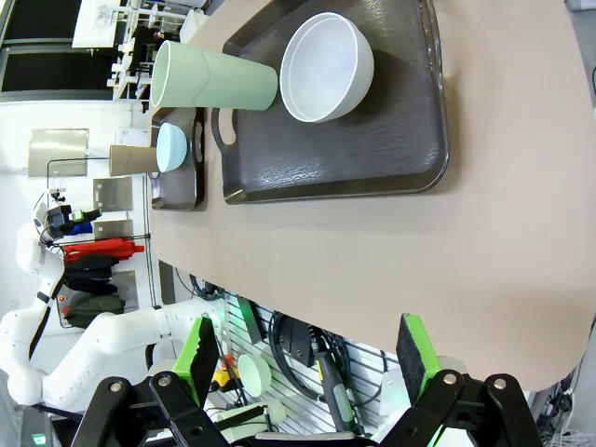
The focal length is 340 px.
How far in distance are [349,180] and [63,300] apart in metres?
4.740

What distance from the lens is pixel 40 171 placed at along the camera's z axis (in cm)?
340.0

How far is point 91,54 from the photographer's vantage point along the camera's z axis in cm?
353.5

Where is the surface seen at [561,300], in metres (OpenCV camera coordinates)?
(0.192, 0.052, 0.197)

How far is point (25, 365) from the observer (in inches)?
26.53

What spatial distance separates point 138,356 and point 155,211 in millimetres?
3903

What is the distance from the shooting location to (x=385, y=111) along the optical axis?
12.22 inches

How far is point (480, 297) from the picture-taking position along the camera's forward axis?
252 millimetres

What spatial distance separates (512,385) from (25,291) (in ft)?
16.711

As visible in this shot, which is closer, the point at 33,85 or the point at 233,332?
the point at 233,332

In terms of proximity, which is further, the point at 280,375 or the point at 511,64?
the point at 280,375

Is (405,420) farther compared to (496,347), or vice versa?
(496,347)

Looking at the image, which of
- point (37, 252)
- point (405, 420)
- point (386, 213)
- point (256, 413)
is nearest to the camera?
point (405, 420)

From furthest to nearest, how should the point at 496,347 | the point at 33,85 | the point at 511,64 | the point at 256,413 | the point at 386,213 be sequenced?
the point at 33,85, the point at 256,413, the point at 386,213, the point at 496,347, the point at 511,64

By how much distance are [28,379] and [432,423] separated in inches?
41.66

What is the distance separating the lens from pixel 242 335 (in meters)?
0.911

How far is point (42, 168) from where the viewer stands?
11.201ft

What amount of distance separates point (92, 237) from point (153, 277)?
1.009 meters

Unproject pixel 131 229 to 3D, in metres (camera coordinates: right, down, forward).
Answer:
(-2.312, -0.011, 4.185)

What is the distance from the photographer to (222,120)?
59.8cm

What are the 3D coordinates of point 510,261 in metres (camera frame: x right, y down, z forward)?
(0.163, 0.024, 0.230)

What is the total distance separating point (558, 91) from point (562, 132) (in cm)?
3.1

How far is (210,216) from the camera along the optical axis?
2.173 ft
